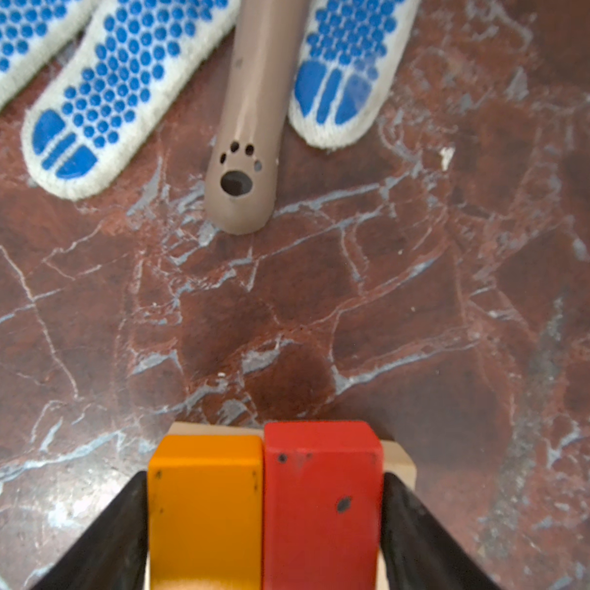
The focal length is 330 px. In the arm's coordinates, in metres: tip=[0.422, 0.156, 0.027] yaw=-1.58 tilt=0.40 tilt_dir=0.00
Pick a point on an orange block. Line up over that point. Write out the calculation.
Orange block: at (204, 510)
Spot straight below the gripper: (257, 488)
Offset right in the image ≈ -0.013 m
Offset up in the image ≈ 0.003 m
Image right, in the arm's axes = (cos(yaw), sin(yaw)) = (cos(-1.58), sin(-1.58)) = (-0.009, -1.000)
Image up, in the arm's axes = (-sin(yaw), cos(yaw)) = (1.000, -0.009)
Move = offset right × image right + offset up × image up = -0.013 × (-0.009, -1.000) + 0.003 × (1.000, -0.009) = (0.003, 0.013) m
Goal = tip + move = (0.422, 0.156) + (0.003, 0.013) = (0.425, 0.169) m
Distance to move = √(0.003² + 0.013²) = 0.013 m
Lined up before the move (within 0.02 m)? 0.013 < 0.02, so yes
